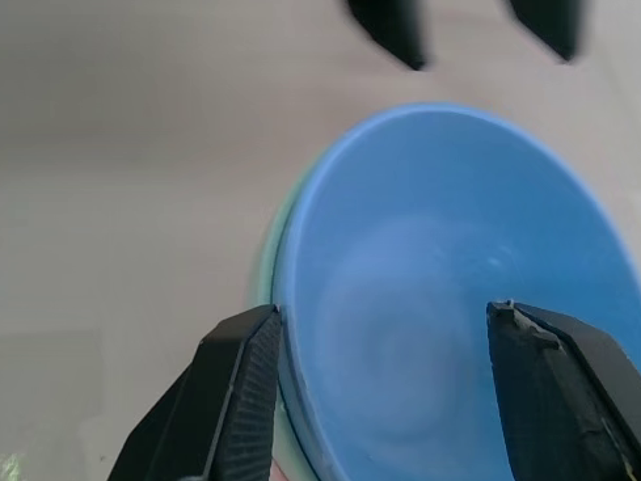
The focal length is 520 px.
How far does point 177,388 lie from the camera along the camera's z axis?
6.8cm

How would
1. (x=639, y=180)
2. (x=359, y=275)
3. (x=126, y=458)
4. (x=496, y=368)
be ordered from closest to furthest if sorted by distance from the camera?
(x=126, y=458) < (x=496, y=368) < (x=359, y=275) < (x=639, y=180)

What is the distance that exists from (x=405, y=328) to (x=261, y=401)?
0.084m

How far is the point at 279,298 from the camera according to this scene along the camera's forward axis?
4.14 inches

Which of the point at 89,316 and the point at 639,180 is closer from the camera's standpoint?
the point at 89,316

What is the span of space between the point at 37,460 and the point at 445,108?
0.172 meters

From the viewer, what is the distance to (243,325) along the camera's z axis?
8.3cm

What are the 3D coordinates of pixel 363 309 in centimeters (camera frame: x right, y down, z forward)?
(1.3, 2.0, 14.8)

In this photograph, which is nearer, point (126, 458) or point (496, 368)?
point (126, 458)

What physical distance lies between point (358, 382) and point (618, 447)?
0.086 m

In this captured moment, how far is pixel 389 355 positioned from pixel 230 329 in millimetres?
79

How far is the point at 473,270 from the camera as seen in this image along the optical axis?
16.0 cm

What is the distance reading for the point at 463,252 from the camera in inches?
6.27

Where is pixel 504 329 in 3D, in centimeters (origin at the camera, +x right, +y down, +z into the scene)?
(3.3, 1.6, 9.1)

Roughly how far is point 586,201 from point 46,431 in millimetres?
193

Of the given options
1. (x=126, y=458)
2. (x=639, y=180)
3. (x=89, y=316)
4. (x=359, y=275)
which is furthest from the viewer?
(x=639, y=180)

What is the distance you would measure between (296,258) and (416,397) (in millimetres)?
64

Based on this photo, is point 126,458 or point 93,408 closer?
point 126,458

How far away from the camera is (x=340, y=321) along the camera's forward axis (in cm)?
14.2

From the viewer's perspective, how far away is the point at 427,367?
15.2cm

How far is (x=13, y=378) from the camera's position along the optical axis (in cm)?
17.9

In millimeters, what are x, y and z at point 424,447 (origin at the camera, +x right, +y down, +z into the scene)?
(28, 56, 136)

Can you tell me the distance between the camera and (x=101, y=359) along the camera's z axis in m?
0.188
